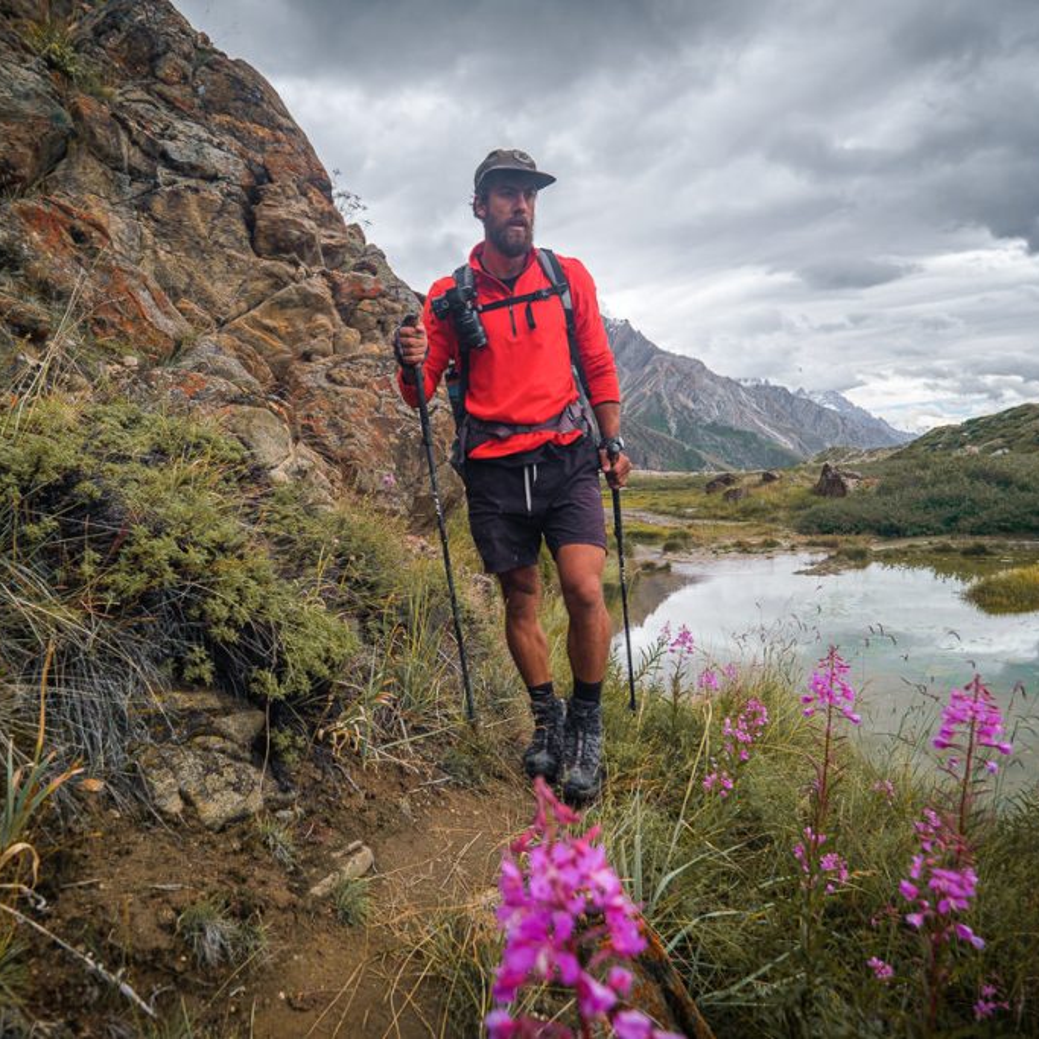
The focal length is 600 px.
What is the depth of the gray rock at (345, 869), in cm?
275.5
